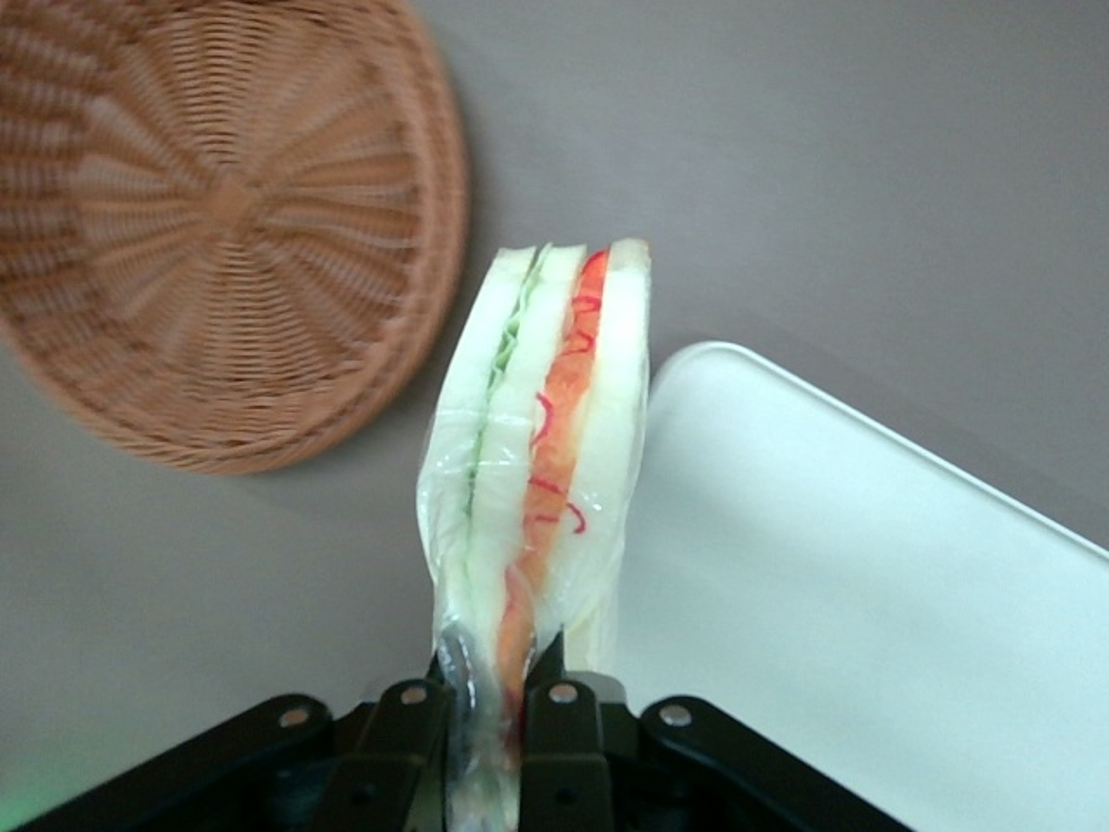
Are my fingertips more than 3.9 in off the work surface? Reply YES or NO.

YES

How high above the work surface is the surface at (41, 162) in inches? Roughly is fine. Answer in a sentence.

Relative to the work surface, the height of the surface at (41, 162) is 1 in.

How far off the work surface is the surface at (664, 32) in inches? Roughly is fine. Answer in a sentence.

Relative to the work surface, the height of the surface at (664, 32) is 0 in.

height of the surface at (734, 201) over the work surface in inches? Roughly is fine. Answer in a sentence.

Relative to the work surface, the height of the surface at (734, 201) is 0 in.

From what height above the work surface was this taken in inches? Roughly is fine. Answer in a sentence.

The camera is 15 in above the work surface.

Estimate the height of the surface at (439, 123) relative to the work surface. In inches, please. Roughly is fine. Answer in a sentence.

The surface at (439, 123) is 2 in above the work surface.

